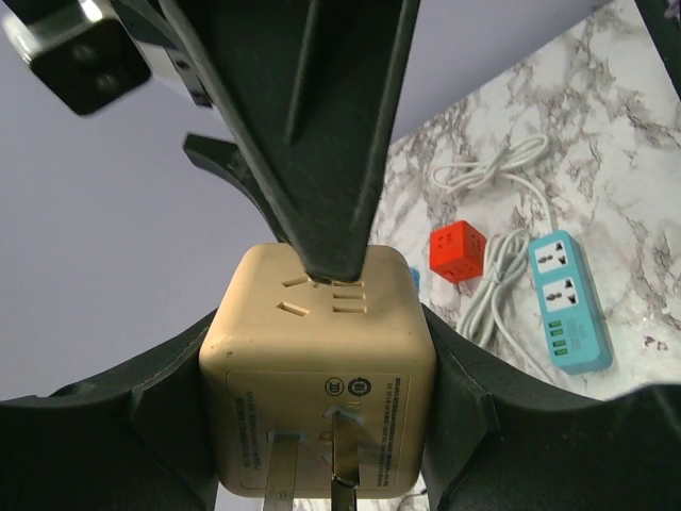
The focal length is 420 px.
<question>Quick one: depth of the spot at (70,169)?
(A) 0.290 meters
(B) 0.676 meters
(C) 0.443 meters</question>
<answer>B</answer>
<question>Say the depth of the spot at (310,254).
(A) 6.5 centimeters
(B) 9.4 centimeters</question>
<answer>B</answer>
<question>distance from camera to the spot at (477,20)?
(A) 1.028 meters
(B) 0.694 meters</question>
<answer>B</answer>
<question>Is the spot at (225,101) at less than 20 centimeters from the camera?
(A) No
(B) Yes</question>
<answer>B</answer>
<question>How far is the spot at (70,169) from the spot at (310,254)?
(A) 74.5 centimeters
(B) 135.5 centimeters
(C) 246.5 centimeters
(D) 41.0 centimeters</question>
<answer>A</answer>
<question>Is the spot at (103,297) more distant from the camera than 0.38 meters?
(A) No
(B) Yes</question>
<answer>B</answer>
